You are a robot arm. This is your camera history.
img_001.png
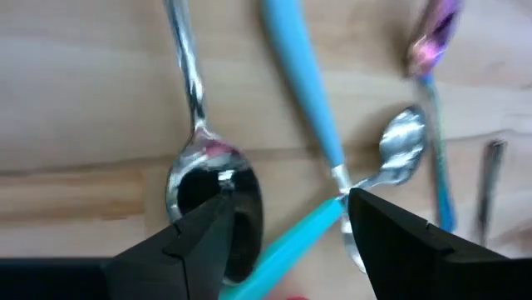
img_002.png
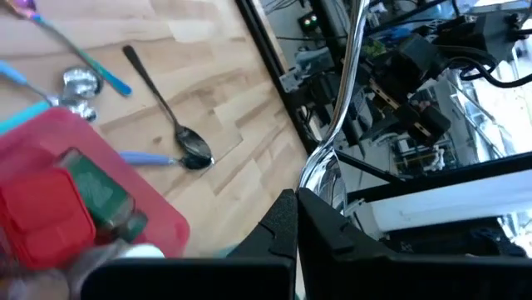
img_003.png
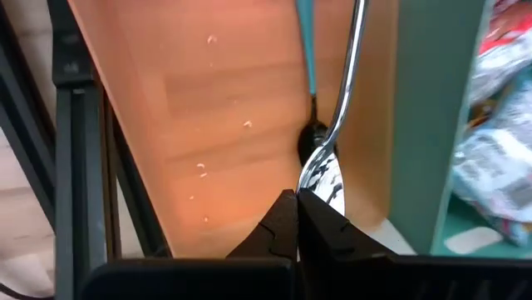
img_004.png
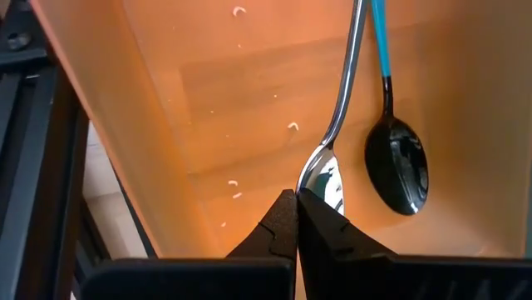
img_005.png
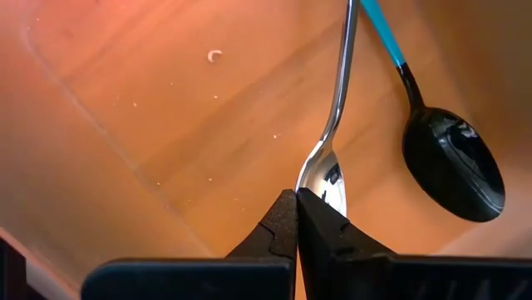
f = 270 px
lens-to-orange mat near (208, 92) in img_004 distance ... 6.4 in.
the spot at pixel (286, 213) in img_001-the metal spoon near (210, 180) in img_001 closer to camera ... The metal spoon near (210, 180) in img_001.
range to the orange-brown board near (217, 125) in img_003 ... 9.5 in.
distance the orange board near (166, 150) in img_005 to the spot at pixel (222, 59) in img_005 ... 2.1 in.
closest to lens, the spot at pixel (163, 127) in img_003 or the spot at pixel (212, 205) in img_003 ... The spot at pixel (163, 127) in img_003.
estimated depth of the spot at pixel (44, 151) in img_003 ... 7.7 in.
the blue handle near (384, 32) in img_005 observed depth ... 5.4 in.
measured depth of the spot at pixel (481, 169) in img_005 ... 5.5 in.
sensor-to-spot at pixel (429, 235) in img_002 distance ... 152.1 in.
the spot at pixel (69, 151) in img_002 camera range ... 10.1 in.
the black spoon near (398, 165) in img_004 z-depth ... 7.1 in.
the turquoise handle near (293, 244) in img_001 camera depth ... 4.9 in.
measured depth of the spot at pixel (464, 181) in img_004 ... 7.8 in.
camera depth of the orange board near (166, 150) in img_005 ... 5.5 in.
